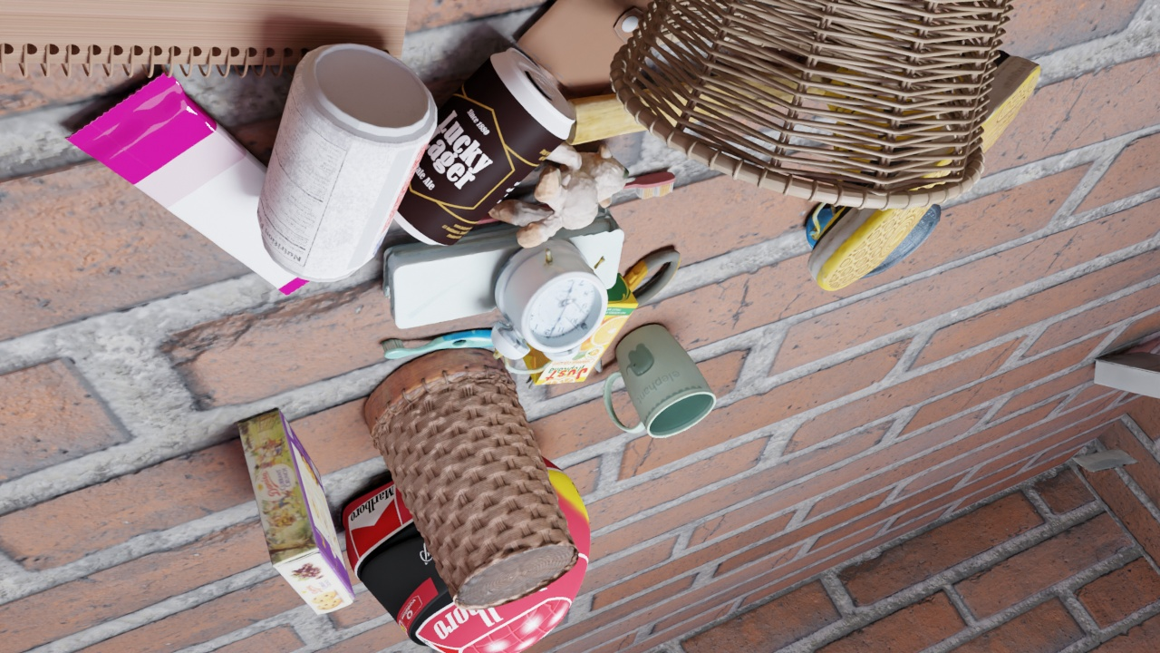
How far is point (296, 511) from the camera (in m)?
0.75
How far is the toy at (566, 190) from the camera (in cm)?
62.6
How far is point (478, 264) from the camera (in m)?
0.65
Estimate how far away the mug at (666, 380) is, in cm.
90.8
